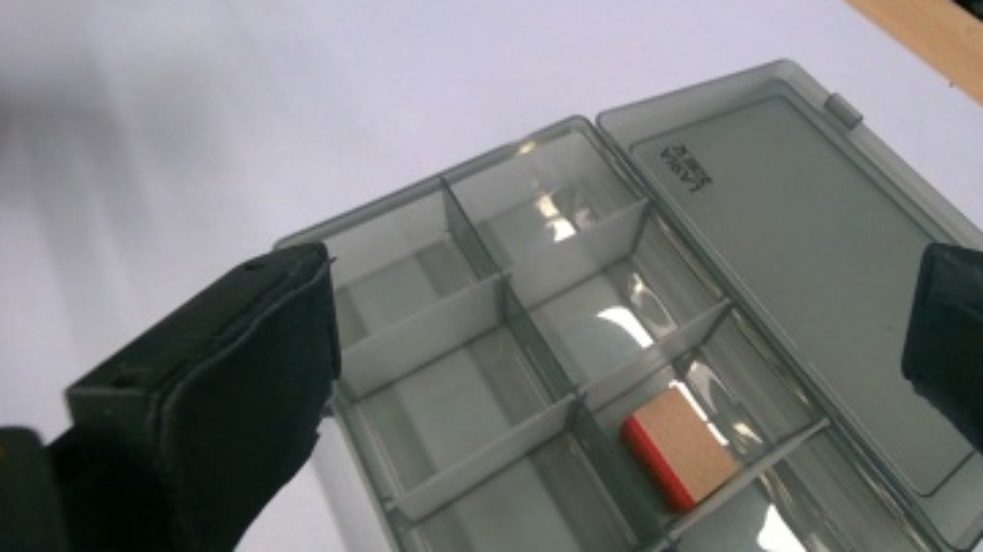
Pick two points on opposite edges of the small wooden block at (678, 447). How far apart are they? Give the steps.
Actual size ≈ 2.4 cm
Edge pixels: (649, 471), (705, 427)
Apparent size = √((705 − 649)² + (471 − 427)²) = 71 px
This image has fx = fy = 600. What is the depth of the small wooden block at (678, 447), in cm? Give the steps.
Distance from the camera = focal length × actual size ÷ apparent size = 600 × 2.4 ÷ 71 = 20.3 cm
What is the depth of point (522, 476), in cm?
20.7
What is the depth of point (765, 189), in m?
0.277
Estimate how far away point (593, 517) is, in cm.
20.3
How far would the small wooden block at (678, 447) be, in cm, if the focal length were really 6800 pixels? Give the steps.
Distance from the camera = focal length × actual size ÷ apparent size = 6800 × 2.4 ÷ 71 = 229.9 cm
